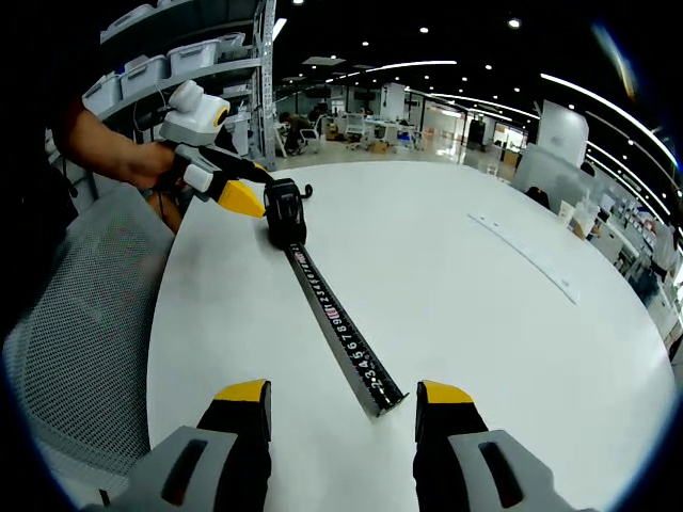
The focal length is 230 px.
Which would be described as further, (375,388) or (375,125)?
(375,125)

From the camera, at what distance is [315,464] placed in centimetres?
11.3

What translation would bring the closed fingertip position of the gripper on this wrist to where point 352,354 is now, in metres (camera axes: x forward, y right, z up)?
(0.049, 0.002, -0.005)

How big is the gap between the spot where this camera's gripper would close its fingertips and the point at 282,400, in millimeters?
69

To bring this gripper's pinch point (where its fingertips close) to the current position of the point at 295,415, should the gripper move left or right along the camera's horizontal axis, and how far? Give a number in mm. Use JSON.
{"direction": "left", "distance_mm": 41}

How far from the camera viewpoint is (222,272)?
0.260 metres

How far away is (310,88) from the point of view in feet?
13.406

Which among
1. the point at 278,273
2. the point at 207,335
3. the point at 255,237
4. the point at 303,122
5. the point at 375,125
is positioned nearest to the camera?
the point at 207,335

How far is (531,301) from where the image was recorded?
239 millimetres

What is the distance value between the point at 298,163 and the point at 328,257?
317.3 centimetres

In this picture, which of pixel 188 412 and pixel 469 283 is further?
pixel 469 283

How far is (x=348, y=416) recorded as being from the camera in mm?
144

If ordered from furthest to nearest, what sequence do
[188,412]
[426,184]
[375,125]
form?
[375,125], [426,184], [188,412]

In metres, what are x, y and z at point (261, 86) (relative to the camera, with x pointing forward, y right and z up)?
(0.700, -0.366, 0.822)

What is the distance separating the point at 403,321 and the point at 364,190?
0.352 meters

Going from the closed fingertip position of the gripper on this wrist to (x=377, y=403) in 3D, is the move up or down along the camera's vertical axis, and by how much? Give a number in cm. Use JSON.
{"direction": "down", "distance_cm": 3.2}

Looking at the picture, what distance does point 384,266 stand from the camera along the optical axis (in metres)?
0.280

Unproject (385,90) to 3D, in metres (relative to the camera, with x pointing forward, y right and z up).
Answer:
(4.151, 1.009, 4.474)

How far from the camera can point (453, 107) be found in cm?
429.6

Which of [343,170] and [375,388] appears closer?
[375,388]

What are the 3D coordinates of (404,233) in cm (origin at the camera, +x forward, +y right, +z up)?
(34.6, 9.5, 6.2)

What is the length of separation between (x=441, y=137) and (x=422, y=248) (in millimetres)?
5688

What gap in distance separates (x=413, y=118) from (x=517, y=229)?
572.1 cm

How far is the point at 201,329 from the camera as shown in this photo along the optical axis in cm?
19.2

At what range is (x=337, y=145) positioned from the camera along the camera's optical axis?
161.61 inches

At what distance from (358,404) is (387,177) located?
1.853 feet

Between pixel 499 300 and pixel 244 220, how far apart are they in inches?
16.46
